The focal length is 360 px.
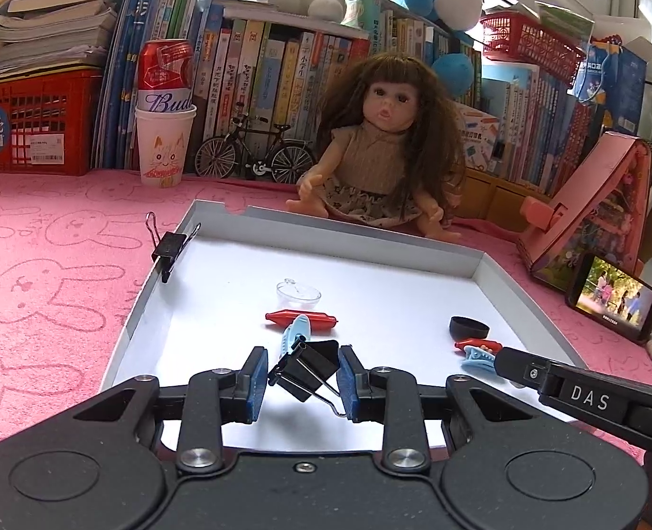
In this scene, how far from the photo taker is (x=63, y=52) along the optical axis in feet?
0.936

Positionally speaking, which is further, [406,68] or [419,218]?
[419,218]

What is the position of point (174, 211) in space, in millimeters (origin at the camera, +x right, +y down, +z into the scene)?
(-158, -57, 345)

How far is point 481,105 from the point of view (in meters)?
0.541

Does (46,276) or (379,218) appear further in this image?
(379,218)

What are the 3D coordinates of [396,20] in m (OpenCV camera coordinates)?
(0.118, -0.387, 0.457)

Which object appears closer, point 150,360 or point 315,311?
point 150,360

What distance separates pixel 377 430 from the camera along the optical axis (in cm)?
17.0

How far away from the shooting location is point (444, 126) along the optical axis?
0.388 metres

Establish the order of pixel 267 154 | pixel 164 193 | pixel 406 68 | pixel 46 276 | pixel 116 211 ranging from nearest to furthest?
pixel 46 276 → pixel 116 211 → pixel 406 68 → pixel 164 193 → pixel 267 154

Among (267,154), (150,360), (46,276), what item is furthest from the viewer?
(267,154)

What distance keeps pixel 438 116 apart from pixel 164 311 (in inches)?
14.20

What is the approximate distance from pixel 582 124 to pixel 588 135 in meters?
0.030

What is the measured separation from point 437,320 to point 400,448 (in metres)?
0.228

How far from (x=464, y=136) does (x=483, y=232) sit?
15.9 centimetres

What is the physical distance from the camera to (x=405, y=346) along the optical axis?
0.240 m

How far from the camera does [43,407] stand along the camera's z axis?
4.72 inches

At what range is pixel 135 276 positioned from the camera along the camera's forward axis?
0.232 m

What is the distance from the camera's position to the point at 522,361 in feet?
0.596

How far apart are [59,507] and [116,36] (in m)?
0.504

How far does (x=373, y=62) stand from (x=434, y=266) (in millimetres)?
245

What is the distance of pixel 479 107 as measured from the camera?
543mm

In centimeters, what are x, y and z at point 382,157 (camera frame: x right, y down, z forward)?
(7.1, -13.2, 42.0)
